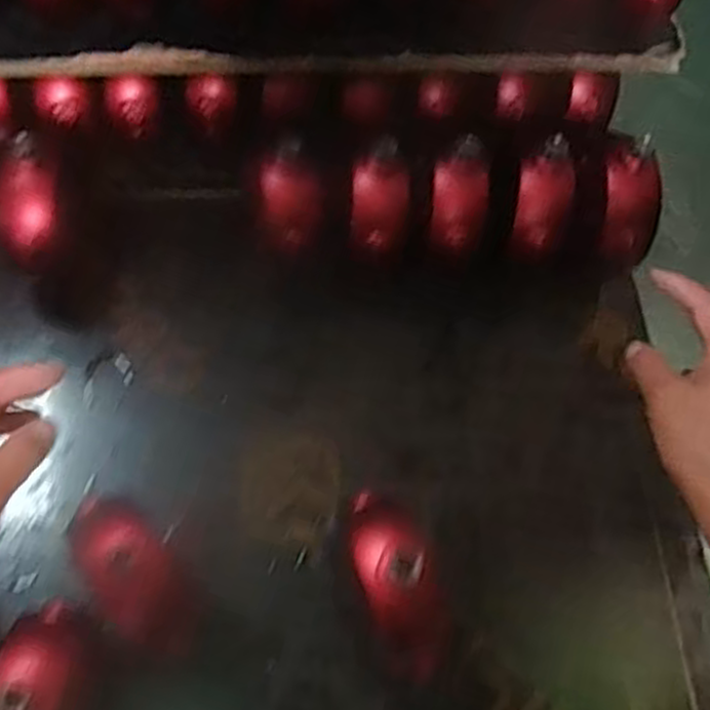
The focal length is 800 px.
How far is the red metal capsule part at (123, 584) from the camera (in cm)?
59.4
